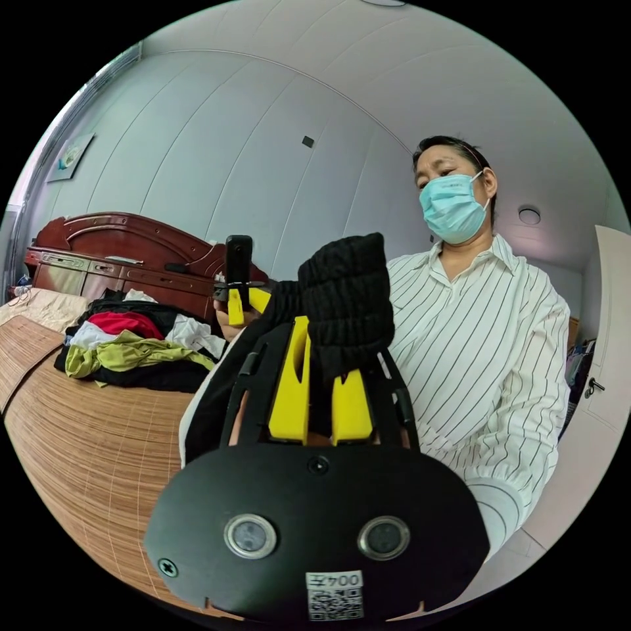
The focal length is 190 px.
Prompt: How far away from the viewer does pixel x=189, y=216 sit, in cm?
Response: 111.7 cm

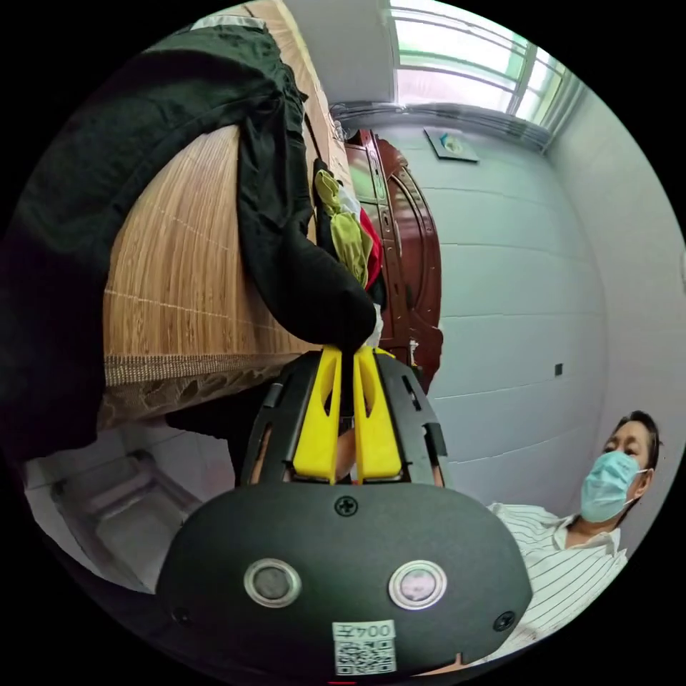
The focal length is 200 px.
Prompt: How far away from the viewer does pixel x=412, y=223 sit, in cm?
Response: 138.7 cm

